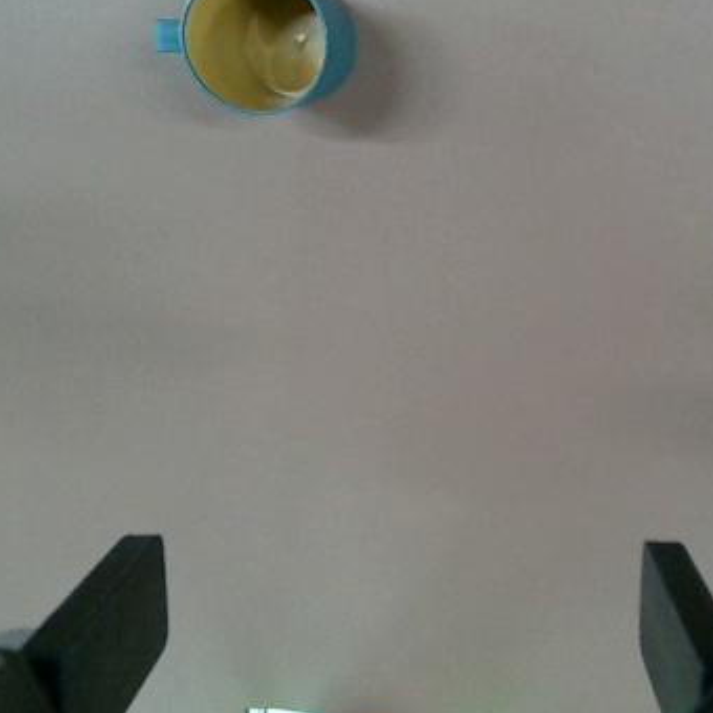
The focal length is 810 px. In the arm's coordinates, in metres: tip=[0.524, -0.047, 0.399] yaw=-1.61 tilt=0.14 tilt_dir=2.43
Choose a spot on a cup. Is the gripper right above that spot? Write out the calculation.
Cup: pixel (265, 38)
Spot straight below the gripper: (493, 219)
Error right in the image ≈ -0.151 m
Error up in the image ≈ 0.121 m
Image right, in the arm's axes = (cos(yaw), sin(yaw)) = (cos(-1.61), sin(-1.61)) = (-0.039, -0.999)
Image up, in the arm's axes = (-sin(yaw), cos(yaw)) = (0.999, -0.039)
Move = error right × image right + error up × image up = -0.151 × (-0.039, -0.999) + 0.121 × (0.999, -0.039) = (0.127, 0.146) m
Target = tip + move = (0.524, -0.047) + (0.127, 0.146) = (0.651, 0.099) m
Length of the move = √(0.127² + 0.146²) = 0.194 m
Lined up (within 0.02 m)? 0.194 ≥ 0.02, so no
